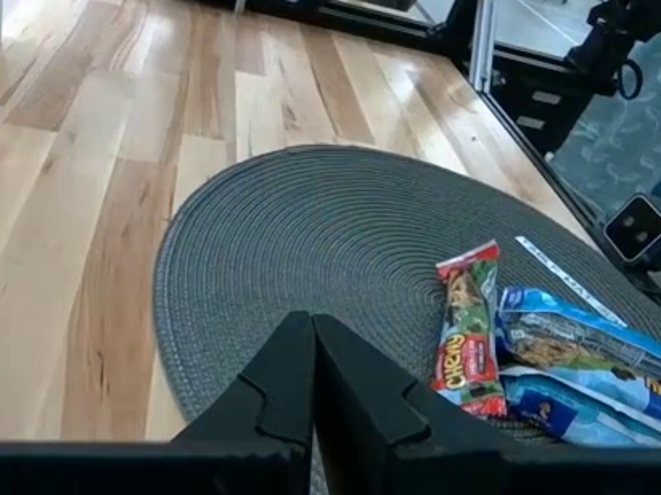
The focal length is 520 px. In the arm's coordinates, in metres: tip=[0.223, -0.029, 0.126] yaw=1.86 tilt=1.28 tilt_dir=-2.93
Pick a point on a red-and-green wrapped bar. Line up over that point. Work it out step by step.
Red-and-green wrapped bar: pixel (467, 339)
Spot straight below the gripper: below the image
Error right in the image ≈ 0.119 m
Error up in the image ≈ 0.116 m
Image right, in the arm's axes = (cos(yaw), sin(yaw)) = (cos(1.86), sin(1.86)) = (-0.285, 0.958)
Image up, in the arm's axes = (-sin(yaw), cos(yaw)) = (-0.958, -0.285)
Move = error right * image right + error up * image up = 0.119 * (-0.285, 0.958) + 0.116 * (-0.958, -0.285) = (-0.145, 0.081) m
New position = tip + move = (0.223, -0.029) + (-0.145, 0.081) = (0.078, 0.052) m
Length of the move = sqrt((-0.145)^2 + 0.081^2) = 0.166 m
Lined up to begin with (within 0.02 m)? 0.166 >= 0.02, so no
